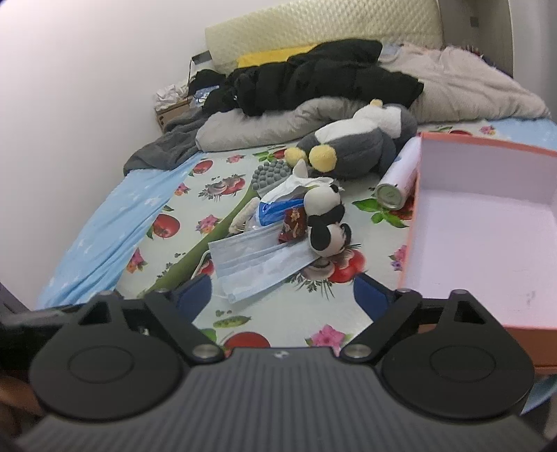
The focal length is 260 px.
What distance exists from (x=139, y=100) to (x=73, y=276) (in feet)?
5.01

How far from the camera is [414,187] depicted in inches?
17.03

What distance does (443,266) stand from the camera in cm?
30.9

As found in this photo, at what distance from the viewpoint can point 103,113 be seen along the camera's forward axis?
1.26m

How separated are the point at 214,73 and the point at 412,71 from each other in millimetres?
1517

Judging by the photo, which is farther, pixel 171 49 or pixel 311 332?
pixel 171 49

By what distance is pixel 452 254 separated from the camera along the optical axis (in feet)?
1.04

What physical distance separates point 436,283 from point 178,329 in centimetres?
33.2

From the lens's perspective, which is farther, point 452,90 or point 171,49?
point 171,49

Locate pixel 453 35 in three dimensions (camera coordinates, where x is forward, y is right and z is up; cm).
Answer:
(127.4, 131.3, 139.4)

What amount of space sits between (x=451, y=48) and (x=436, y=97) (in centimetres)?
71.8

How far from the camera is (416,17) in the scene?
1.26 m

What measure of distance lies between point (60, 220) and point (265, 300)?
4.531 ft

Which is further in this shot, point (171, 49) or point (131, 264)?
point (171, 49)

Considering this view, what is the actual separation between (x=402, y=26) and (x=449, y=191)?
5.622ft

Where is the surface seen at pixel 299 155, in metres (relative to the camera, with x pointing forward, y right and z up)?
(0.515, 0.034, 0.125)

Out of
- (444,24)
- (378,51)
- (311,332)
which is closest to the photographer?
(311,332)

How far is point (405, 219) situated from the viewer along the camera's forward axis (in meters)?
0.41

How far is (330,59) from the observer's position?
65.6 cm

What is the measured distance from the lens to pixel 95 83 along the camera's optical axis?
3.780 ft

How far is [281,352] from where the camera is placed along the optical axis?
0.203 feet

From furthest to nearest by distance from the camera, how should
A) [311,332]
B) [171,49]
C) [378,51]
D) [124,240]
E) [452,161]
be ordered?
[171,49] → [378,51] → [124,240] → [452,161] → [311,332]

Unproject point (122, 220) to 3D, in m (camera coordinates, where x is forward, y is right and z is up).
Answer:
(0.653, -0.468, -0.011)
